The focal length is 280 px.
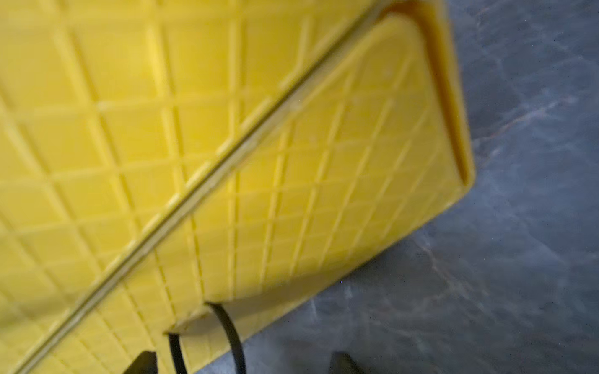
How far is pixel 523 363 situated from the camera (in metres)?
0.079

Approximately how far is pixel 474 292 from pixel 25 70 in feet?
0.366

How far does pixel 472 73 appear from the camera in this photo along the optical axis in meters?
0.117

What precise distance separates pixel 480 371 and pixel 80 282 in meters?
0.106

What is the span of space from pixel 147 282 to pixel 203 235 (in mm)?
22

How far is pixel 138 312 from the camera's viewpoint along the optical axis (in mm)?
77

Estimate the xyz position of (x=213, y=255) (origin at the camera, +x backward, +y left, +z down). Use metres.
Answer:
(-0.071, 0.023, 0.017)

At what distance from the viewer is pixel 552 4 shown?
113mm

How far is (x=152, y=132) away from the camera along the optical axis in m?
0.044

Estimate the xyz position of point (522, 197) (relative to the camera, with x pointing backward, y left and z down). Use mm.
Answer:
(-94, -62, 3)

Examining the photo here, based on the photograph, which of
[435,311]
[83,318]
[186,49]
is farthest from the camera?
[435,311]

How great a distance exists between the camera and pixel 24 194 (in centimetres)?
4.1

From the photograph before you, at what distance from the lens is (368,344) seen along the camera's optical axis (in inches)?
3.80

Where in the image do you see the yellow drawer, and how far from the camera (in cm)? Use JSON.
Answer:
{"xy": [317, 194], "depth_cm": 7.1}

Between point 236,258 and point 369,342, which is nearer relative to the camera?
point 236,258

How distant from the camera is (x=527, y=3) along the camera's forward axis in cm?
11.7

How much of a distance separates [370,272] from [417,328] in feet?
0.068

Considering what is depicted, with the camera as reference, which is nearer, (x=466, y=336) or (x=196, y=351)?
(x=466, y=336)
